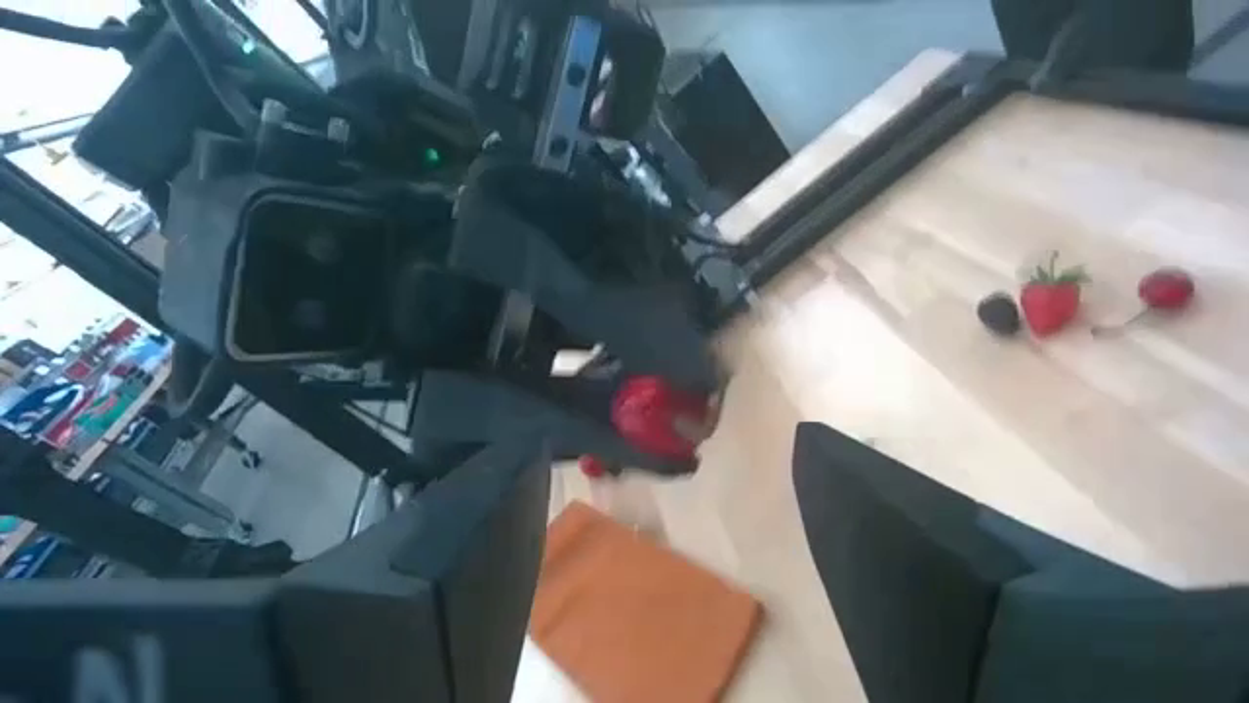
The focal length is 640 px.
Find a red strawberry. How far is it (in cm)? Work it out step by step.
Position in the image: (1050, 289)
Edge pixels: (1029, 279), (1074, 313)
Apparent size = √((1074 − 1029)² + (313 − 279)²) = 56 px
True size ≈ 3.3 cm
Depth = focal length × true size ÷ apparent size = 640 × 3.3 ÷ 56 = 37.7 cm
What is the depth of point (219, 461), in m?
4.699
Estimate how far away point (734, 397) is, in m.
0.564
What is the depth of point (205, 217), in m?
0.165
